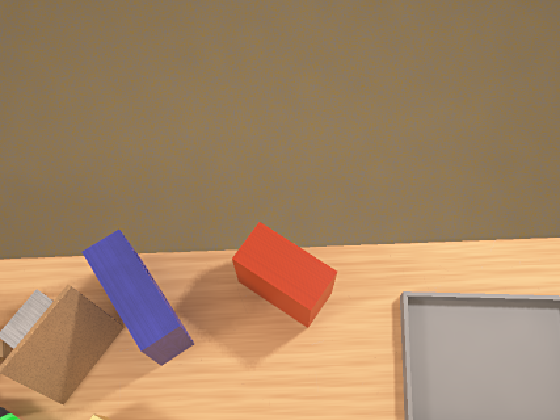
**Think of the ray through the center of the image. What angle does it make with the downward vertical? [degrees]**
23

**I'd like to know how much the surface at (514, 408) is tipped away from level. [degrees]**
0

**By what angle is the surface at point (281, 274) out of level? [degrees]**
0

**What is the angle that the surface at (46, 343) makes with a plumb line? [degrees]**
25

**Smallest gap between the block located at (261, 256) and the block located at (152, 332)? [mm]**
88

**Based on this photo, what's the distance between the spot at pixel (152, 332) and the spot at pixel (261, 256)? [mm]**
147

